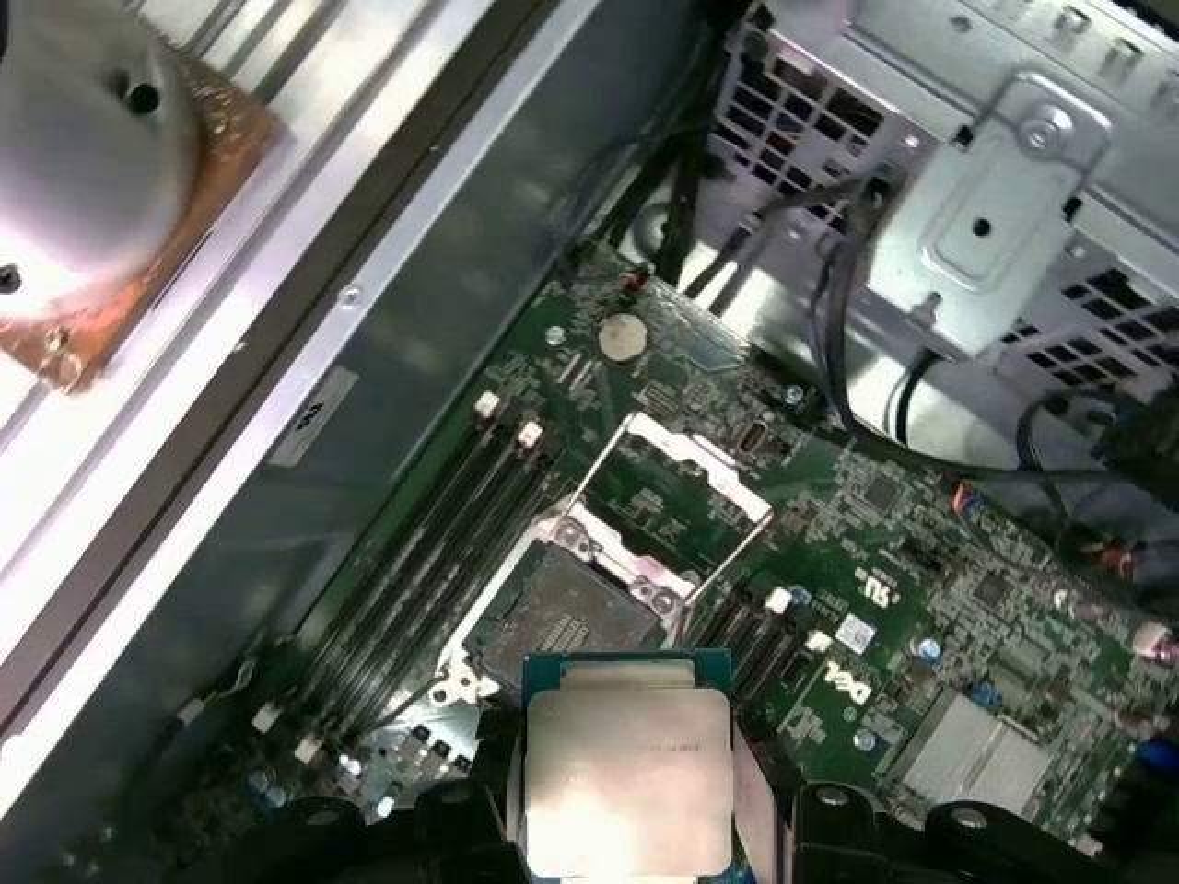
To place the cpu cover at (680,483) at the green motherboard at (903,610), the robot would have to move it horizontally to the right in the image.
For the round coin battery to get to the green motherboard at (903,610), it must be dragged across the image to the right.
